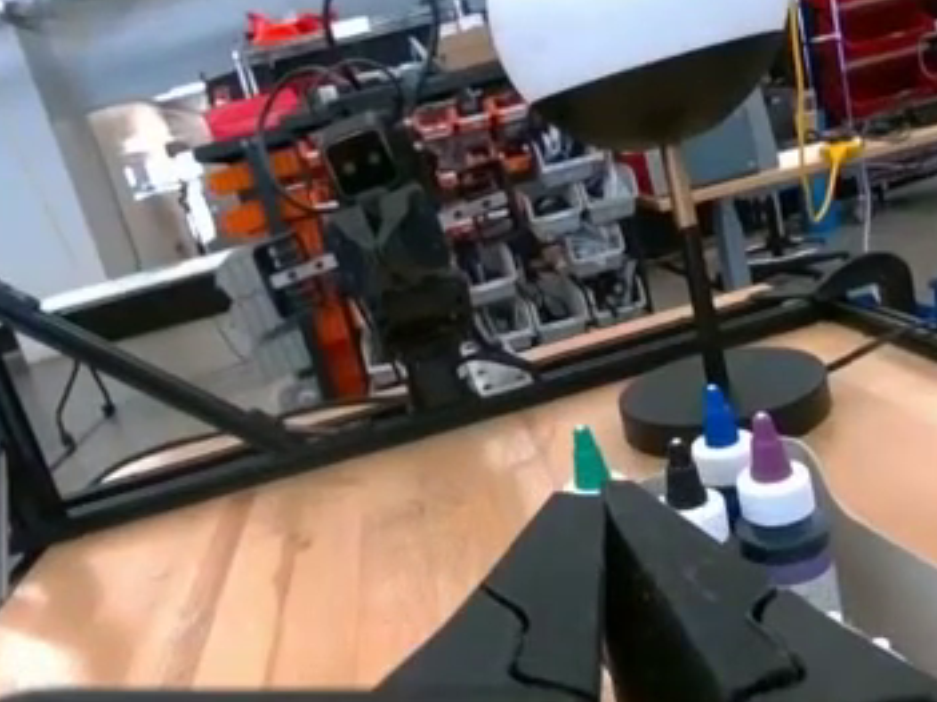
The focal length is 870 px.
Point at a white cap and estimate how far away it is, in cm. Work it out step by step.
Position in the image: (780, 503)
Edge pixels: (741, 500), (812, 491)
Apparent size = √((812 − 741)² + (500 − 491)²) = 72 px
Real size ≈ 2.7 cm
Distance = focal length × real size / apparent size = 870 × 2.7 / 72 = 32.6 cm
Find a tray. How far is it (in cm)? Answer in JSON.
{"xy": [911, 604], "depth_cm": 32.9}
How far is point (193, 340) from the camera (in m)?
3.824
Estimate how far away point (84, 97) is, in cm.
450.9
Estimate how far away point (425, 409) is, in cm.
75.5
